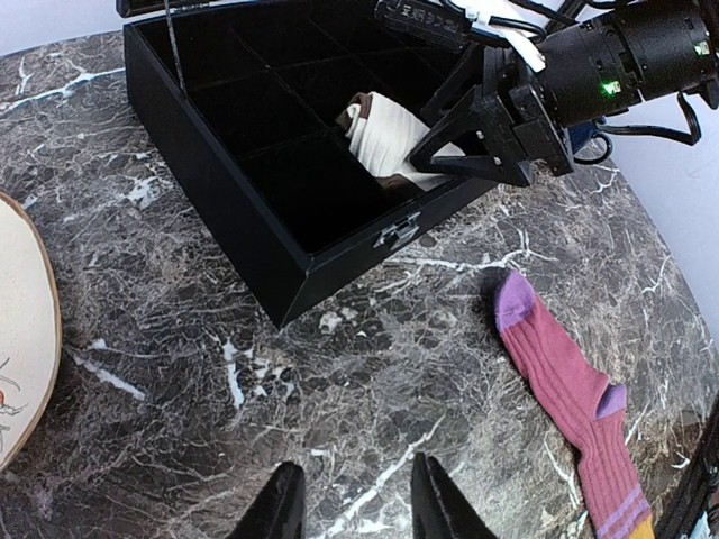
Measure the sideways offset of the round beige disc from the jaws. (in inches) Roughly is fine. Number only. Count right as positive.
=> -7
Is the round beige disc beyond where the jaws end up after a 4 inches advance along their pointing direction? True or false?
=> False.
